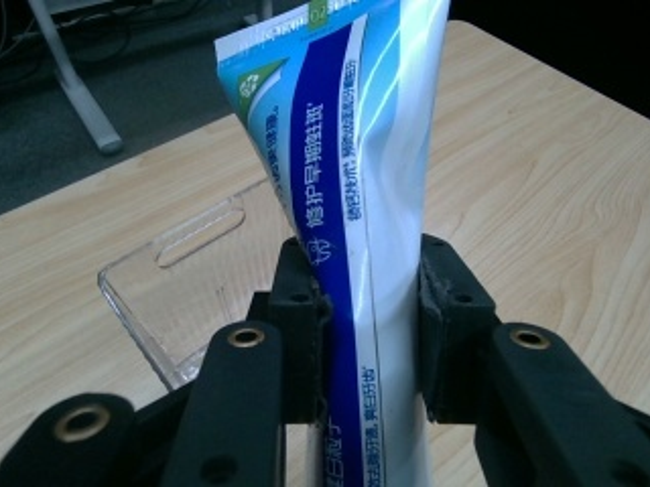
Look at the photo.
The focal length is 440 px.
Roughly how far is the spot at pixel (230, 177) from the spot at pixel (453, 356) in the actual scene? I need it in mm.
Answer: 353 mm
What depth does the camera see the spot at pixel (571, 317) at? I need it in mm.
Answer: 335 mm
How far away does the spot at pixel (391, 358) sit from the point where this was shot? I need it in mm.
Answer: 78 mm
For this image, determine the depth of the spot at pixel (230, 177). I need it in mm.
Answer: 400 mm
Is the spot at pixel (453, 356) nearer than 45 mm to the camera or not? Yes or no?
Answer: no
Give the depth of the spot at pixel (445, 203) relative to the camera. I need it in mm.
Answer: 395 mm
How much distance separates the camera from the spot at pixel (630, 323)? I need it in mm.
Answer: 334 mm
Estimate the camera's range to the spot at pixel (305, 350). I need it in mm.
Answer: 72 mm
